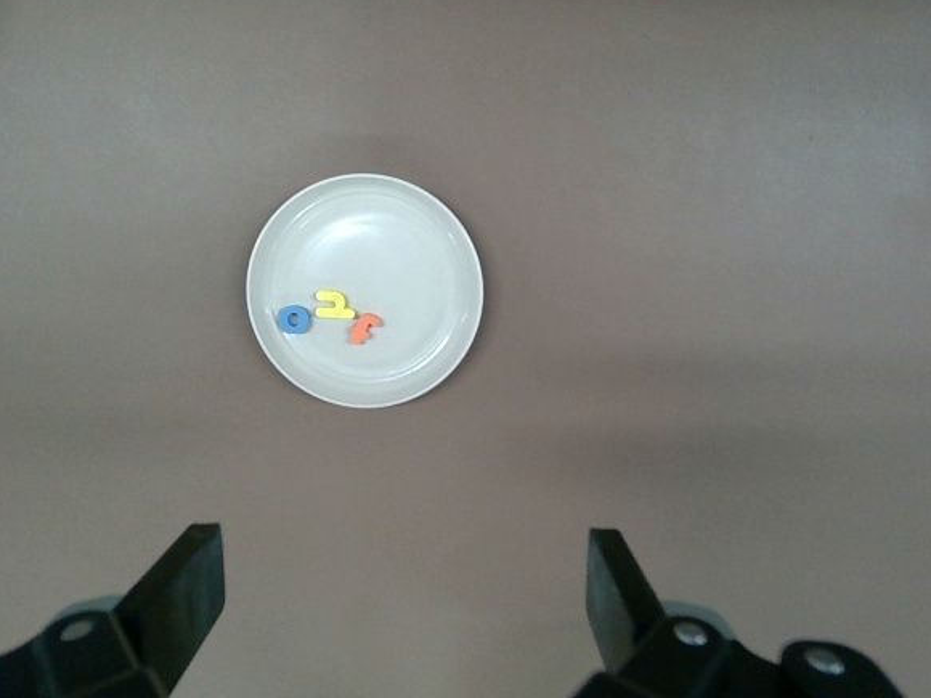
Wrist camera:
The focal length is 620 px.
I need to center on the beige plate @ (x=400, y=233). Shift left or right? Left for the beige plate @ (x=400, y=233).
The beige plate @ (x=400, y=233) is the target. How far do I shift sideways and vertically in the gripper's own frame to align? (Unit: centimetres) You'd move 3.0 cm to the left and 8.6 cm up.
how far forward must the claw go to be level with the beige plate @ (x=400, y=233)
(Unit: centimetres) 38.3 cm ahead.
